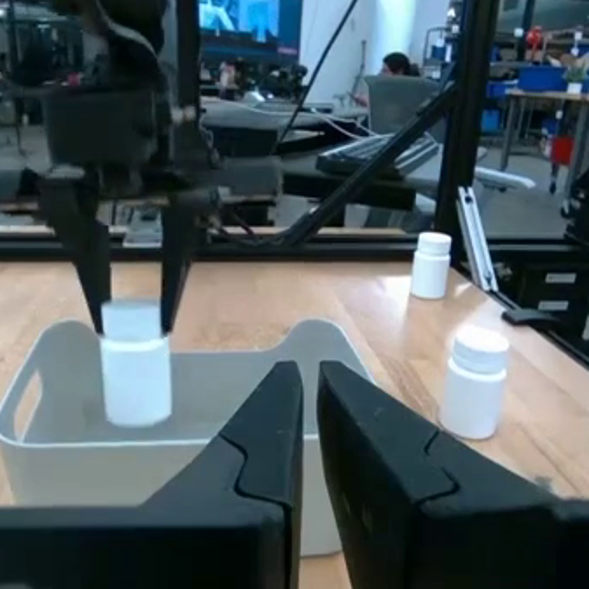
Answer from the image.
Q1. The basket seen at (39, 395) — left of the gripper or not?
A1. yes

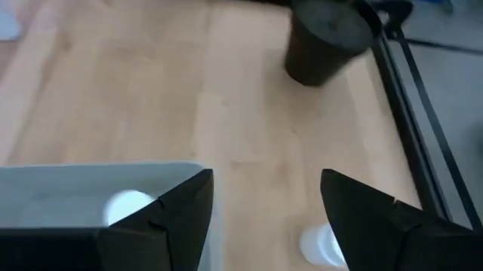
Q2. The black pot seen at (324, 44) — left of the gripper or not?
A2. no

